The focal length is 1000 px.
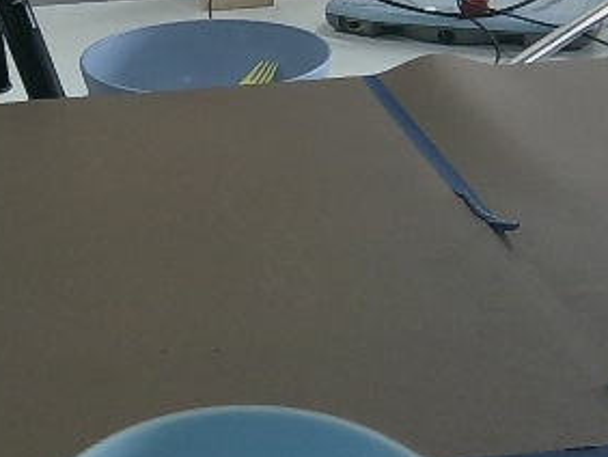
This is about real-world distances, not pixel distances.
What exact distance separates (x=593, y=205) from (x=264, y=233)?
0.543 feet

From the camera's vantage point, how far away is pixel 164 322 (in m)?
0.422

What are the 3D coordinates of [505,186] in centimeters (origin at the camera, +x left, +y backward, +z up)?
(-10.4, -54.2, 2.2)

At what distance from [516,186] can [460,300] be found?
0.122m

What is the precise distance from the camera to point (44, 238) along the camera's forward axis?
0.488 m

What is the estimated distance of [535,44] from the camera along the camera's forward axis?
107.5 cm

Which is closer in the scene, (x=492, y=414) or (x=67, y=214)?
(x=492, y=414)

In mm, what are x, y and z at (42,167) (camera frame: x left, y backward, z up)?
(151, -565, 35)

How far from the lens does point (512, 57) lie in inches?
41.38

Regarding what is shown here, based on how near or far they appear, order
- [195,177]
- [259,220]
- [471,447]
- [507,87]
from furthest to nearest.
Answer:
1. [507,87]
2. [195,177]
3. [259,220]
4. [471,447]

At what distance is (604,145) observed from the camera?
23.30 inches

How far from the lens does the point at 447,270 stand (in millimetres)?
463

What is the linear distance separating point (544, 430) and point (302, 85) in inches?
14.57

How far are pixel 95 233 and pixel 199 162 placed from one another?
0.099 meters

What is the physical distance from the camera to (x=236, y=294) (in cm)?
44.2

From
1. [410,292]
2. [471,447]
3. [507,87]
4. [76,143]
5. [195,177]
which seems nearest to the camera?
[471,447]

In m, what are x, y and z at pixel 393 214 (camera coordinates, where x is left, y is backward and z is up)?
(-0.044, -0.513, 0.007)

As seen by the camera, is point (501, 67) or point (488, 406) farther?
point (501, 67)

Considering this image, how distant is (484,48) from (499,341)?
28.50 inches

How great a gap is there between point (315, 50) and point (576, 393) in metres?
0.473

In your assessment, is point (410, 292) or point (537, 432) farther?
point (410, 292)

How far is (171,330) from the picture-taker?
0.417 metres

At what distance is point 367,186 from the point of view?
0.542m
